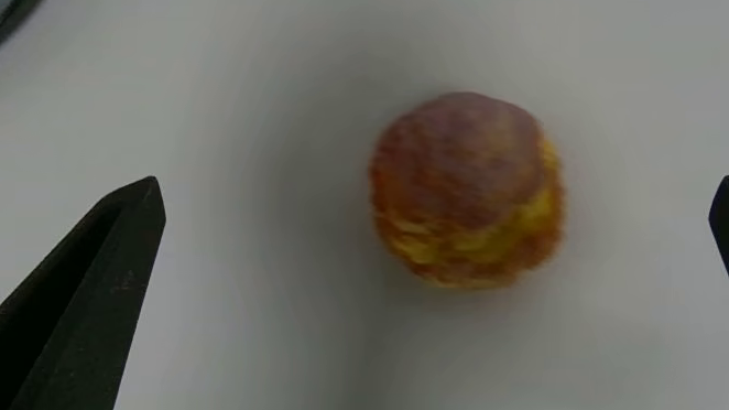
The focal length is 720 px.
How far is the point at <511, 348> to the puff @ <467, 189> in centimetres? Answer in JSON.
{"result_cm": 7.7}
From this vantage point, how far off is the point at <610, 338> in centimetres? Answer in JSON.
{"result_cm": 28.8}
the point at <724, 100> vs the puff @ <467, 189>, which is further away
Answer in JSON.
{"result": "point at <724, 100>"}
